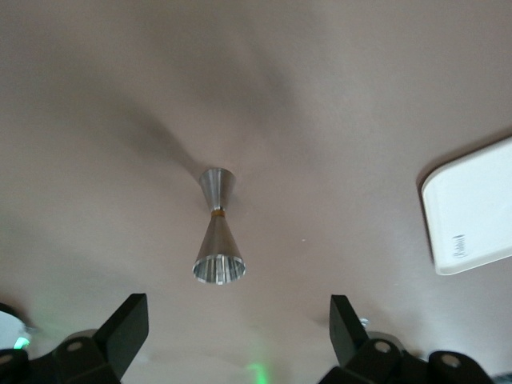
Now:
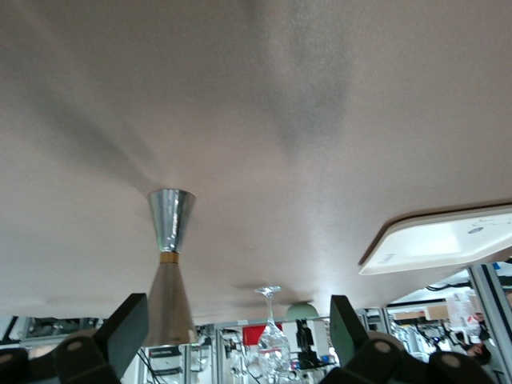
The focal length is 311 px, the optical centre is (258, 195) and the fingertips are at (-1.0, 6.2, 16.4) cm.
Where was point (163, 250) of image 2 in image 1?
[213, 210]
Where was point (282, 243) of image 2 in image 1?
[331, 231]
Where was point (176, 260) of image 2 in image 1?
[223, 214]
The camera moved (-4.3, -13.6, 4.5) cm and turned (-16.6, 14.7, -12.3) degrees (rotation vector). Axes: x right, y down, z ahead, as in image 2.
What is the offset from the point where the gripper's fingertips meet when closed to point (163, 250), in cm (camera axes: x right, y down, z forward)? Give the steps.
Same point in image 1: (213, 210)
Lens distortion: small
With the camera's turn undone = (213, 210) rotated by (16.6, -14.7, 12.3) degrees = (131, 96)
Parallax in y = 96 - 250 = -154 px
Pixels from centre = 96 - 195 = -99 px
Depth = (focal length * move down - pixels from centre * move ahead) / parallax = (311 * (-13.6) - (-99) * 4.5) / (-154) = (-4229.6 - (-445.5)) / (-154) = -3784.1 / (-154) = 24.6 cm
Right of the camera = (x - centre x) * depth / focal length = (163 - 258) * 24.6 / 311 = -7.5 cm
Down from the camera = (y - centre y) * depth / focal length = (250 - 195) * 24.6 / 311 = 4.4 cm
Offset = (right, down, depth) - fingertips = (-7.5, 4.4, 24.6) - (-1.0, 6.2, 16.4) = (-6.5, -1.8, 8.2) cm
Would closing now pinch that exact spot? no
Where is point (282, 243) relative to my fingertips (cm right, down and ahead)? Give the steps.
Same point in image 1: (331, 231)
Lens distortion: small
With the camera's turn undone = (331, 231) rotated by (16.6, -14.7, 12.3) degrees = (251, 147)
Parallax in y = 147 - 243 = -96 px
Pixels from centre = 147 - 195 = -48 px
Depth = (focal length * move down - pixels from centre * move ahead) / parallax = (311 * (-13.6) - (-48) * 4.5) / (-96) = (-4229.6 - (-216)) / (-96) = -4013.6 / (-96) = 41.8 cm
Right of the camera = (x - centre x) * depth / focal length = (282 - 258) * 41.8 / 311 = 3.2 cm
Down from the camera = (y - centre y) * depth / focal length = (243 - 195) * 41.8 / 311 = 6.5 cm
Offset = (right, down, depth) - fingertips = (3.2, 6.5, 41.8) - (-1.0, 6.2, 16.4) = (4.2, 0.3, 25.4) cm
Would closing now pinch that exact spot? no
